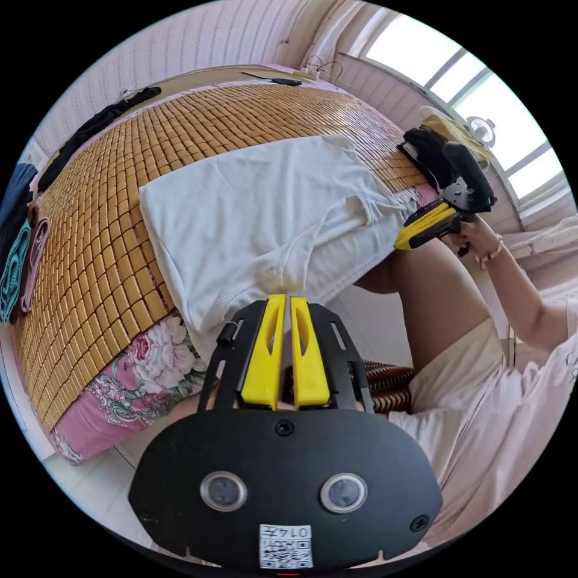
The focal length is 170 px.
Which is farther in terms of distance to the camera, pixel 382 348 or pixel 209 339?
pixel 382 348

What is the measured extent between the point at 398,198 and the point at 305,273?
1.323ft

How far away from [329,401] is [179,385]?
9.89 inches

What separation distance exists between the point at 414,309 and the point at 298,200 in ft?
1.18

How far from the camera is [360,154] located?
39.6 centimetres

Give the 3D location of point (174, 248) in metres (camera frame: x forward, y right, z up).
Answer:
(0.213, -0.172, 0.069)

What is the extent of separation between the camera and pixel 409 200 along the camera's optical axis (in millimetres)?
412

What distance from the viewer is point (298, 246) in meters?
0.27

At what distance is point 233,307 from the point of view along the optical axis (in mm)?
226

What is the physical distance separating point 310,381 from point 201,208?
0.946 ft

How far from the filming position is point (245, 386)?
64mm

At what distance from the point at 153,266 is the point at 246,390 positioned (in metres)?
0.26

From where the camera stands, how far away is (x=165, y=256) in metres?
0.20

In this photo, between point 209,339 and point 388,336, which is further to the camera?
point 388,336

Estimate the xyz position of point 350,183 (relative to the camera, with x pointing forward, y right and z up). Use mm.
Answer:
(328, 138, 254)

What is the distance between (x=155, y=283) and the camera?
0.681ft

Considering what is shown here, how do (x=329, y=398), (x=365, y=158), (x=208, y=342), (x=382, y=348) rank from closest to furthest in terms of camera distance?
(x=329, y=398) < (x=208, y=342) < (x=365, y=158) < (x=382, y=348)

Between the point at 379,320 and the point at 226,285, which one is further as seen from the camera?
the point at 379,320

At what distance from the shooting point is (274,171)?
0.28m

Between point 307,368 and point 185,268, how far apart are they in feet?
0.73

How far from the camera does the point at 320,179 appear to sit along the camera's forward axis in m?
0.31

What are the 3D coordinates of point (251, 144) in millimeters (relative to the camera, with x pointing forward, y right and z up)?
(311, -96, 364)

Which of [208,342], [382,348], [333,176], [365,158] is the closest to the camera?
[208,342]
